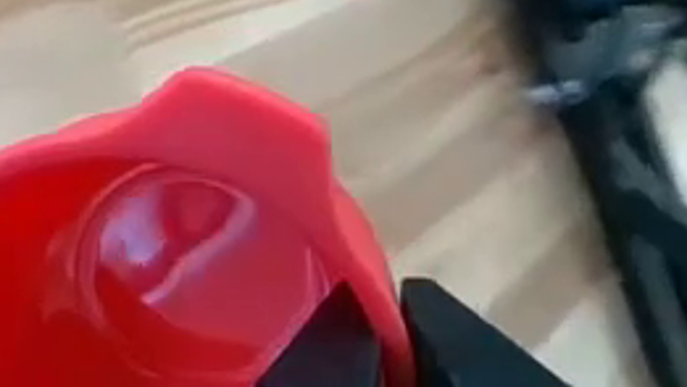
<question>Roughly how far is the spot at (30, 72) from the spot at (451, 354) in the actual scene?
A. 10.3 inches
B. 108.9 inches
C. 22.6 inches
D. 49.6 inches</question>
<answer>A</answer>
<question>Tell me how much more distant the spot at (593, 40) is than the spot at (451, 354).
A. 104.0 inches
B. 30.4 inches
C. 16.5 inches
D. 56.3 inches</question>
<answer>C</answer>
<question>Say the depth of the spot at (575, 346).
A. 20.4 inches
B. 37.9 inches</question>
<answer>A</answer>
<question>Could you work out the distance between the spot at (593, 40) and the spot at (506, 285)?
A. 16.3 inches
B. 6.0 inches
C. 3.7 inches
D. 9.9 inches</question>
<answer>B</answer>
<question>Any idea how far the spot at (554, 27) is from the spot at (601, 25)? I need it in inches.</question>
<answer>1.0 inches.</answer>
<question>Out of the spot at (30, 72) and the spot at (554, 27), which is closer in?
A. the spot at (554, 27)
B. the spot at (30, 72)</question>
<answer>B</answer>
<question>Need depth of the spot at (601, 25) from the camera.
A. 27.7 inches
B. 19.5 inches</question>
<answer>B</answer>
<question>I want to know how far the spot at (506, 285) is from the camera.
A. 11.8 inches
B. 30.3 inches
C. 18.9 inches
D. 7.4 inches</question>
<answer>C</answer>
